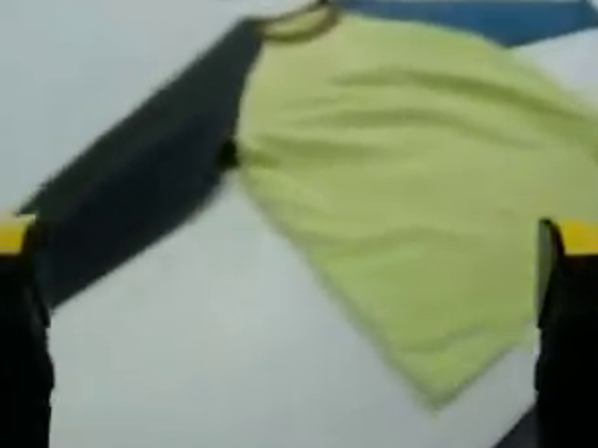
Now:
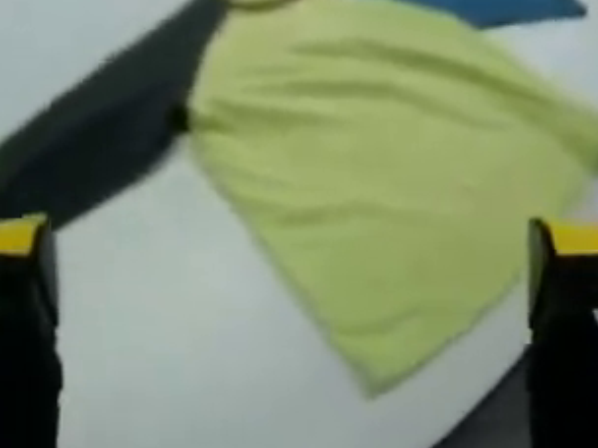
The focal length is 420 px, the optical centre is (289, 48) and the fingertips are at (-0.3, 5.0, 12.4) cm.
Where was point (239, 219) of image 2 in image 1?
[298, 253]
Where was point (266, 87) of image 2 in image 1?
[310, 119]
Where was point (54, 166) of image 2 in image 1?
[113, 201]
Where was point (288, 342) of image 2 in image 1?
[345, 364]
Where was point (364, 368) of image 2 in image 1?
[425, 383]
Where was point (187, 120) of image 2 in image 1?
[236, 155]
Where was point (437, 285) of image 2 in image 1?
[488, 301]
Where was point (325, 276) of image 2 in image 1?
[385, 300]
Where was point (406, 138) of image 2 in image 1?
[448, 162]
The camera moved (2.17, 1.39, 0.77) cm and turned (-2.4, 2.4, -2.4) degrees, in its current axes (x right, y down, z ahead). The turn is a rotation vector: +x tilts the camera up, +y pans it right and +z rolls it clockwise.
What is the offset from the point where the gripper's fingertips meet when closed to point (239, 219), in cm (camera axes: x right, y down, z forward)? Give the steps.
In image 1: (298, 253)
Lens distortion: too large to triangulate
Depth ≈ 26.6 cm
Right of the camera ≈ -3.4 cm
Down from the camera ≈ 11.6 cm
From the fingertips = (right, down, depth) − fingertips = (-3.4, 11.6, 26.6) − (-0.3, 5.0, 12.4) = (-3.1, 6.6, 14.2) cm
Would the fingertips close on that exact spot? no
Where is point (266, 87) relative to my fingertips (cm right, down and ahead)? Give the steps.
In image 1: (310, 119)
Lens distortion: small
Without the rotation = (310, 119) rotated by (2.4, -2.4, 2.4) degrees = (290, 101)
Parallax in x = 290 − 266 = 24 px
Pixels from centre = 290 − 289 = 1 px
Depth = (focal length × move right − pixels from centre × move ahead) / parallax = (420 × 2.17 − 1 × 0.77) / 24 = (911.4 − 0.77) / 24 = 910.63 / 24 = 37.9 cm
Right of the camera = (x − centre x) × depth / focal length = (266 − 289) × 37.9 / 420 = -2.1 cm
Down from the camera = (y − centre y) × depth / focal length = (87 − 48) × 37.9 / 420 = 3.5 cm
From the fingertips = (right, down, depth) − fingertips = (-2.1, 3.5, 37.9) − (-0.3, 5.0, 12.4) = (-1.8, -1.5, 25.5) cm
Would the fingertips close on that exact spot? no
